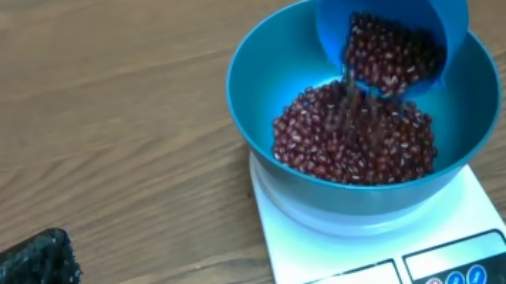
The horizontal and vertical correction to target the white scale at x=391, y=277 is 5.5 centimetres to the right and 15.3 centimetres down.
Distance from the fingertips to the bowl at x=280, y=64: 26.0 centimetres.
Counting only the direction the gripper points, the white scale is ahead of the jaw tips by 13.3 centimetres.
